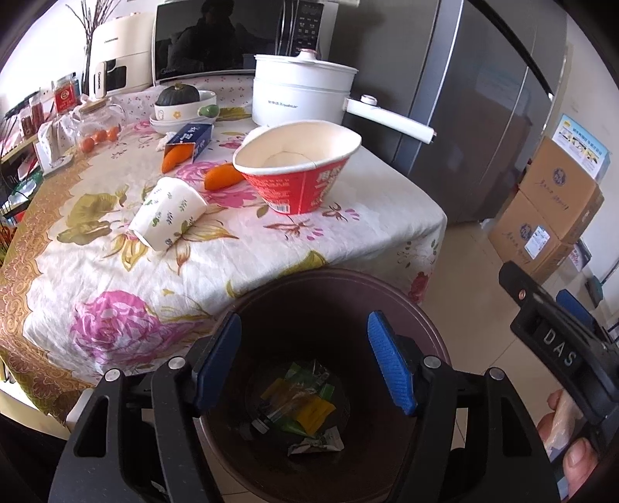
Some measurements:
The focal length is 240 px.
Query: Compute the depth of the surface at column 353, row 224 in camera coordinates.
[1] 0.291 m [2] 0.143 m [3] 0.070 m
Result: [1]
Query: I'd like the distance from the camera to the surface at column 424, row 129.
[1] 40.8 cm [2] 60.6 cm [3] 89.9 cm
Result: [1]
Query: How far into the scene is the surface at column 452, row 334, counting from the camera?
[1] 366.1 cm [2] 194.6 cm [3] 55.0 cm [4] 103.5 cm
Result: [3]
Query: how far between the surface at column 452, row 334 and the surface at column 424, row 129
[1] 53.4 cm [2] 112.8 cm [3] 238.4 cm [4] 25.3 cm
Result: [1]
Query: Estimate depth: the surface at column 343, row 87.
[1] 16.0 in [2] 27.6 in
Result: [1]
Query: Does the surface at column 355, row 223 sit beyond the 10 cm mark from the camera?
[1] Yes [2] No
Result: [1]
